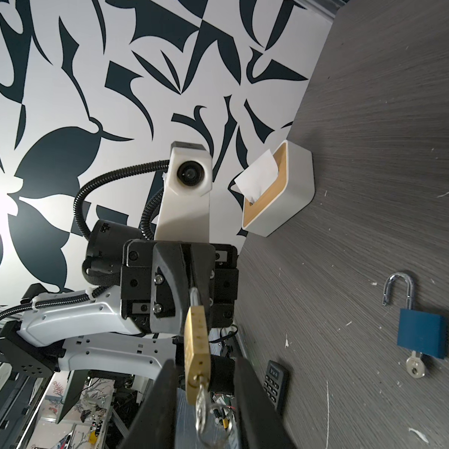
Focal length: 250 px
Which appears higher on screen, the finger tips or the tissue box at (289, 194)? The tissue box at (289, 194) is higher in the photo.
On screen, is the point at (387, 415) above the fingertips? No.
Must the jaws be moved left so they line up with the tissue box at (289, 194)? no
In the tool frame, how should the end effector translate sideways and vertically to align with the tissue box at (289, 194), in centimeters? It's 15.4cm right and 6.7cm down in the gripper's frame.
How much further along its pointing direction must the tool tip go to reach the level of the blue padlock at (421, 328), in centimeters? Approximately 10.2cm.
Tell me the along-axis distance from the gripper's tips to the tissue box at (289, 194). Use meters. Roughly 0.369m.
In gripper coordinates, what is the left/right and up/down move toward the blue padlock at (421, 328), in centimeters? Shift 19.9cm right and 9.3cm down.
